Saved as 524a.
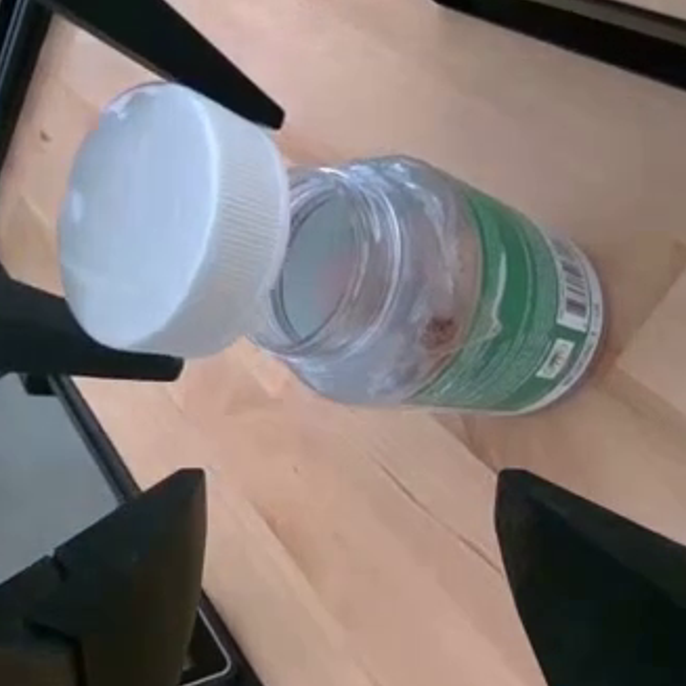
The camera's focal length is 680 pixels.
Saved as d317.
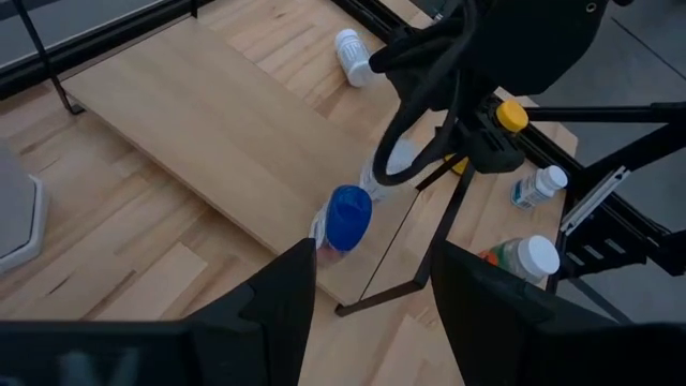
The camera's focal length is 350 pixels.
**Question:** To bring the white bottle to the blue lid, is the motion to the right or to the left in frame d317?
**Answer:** left

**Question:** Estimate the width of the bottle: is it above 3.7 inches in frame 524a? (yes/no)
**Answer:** no

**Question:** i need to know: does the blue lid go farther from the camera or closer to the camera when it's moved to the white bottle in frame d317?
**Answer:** farther

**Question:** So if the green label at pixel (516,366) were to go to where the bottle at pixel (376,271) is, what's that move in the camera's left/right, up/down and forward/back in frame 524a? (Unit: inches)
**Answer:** 1.6 inches to the left, 0.7 inches up, 1.5 inches back

